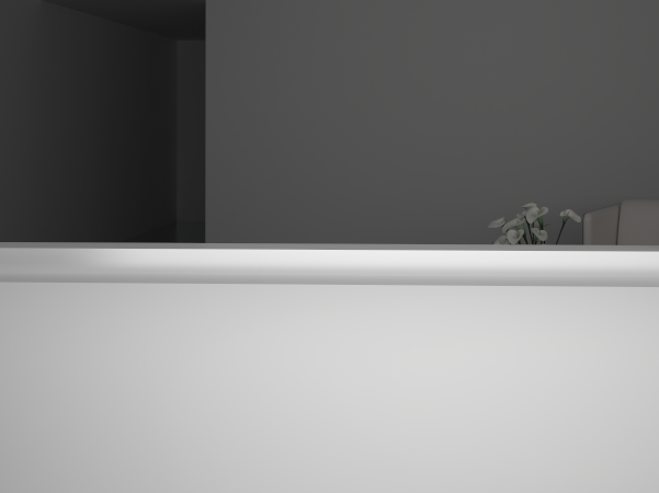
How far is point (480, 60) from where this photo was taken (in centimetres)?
769

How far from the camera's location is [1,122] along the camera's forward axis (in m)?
7.54

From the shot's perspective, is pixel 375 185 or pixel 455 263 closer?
pixel 455 263

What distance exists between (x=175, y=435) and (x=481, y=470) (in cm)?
82

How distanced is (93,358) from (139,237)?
26.4 ft

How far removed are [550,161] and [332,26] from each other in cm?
210

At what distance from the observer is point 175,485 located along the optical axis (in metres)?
2.72

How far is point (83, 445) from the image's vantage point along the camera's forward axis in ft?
9.00

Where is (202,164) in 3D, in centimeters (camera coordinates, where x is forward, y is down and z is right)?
(1219, -102, -159)

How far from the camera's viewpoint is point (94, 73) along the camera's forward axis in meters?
9.37

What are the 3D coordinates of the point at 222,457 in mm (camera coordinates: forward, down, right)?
(2698, 552, -281)

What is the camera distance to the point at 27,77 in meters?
7.94

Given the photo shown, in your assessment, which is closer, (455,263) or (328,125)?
(455,263)

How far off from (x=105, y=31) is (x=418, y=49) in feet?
11.6

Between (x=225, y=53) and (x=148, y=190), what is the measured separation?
11.6 feet

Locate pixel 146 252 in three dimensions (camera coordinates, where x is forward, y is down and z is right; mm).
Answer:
(2326, 11, -428)

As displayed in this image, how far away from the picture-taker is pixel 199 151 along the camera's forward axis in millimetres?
12170

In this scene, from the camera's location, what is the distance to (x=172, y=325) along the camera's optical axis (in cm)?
267

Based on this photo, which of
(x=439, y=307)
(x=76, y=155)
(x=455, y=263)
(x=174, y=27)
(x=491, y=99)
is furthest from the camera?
(x=174, y=27)

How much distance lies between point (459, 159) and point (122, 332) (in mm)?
5456

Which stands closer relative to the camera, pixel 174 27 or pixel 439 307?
pixel 439 307

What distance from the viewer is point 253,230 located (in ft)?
26.6

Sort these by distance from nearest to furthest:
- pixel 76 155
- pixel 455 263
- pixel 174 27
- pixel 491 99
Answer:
pixel 455 263 < pixel 491 99 < pixel 76 155 < pixel 174 27
